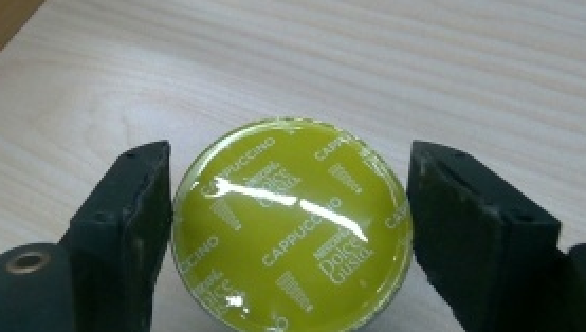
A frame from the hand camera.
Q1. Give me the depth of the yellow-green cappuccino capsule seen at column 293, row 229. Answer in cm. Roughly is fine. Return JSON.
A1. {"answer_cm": 9}

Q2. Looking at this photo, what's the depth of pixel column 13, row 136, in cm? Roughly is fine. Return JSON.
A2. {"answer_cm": 15}

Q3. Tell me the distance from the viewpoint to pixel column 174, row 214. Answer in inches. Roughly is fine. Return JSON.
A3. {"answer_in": 4}

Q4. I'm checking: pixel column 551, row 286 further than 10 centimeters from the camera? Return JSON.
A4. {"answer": false}

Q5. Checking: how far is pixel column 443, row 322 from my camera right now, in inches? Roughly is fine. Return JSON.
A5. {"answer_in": 5}

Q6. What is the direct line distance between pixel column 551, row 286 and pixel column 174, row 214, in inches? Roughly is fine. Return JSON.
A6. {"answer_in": 3}

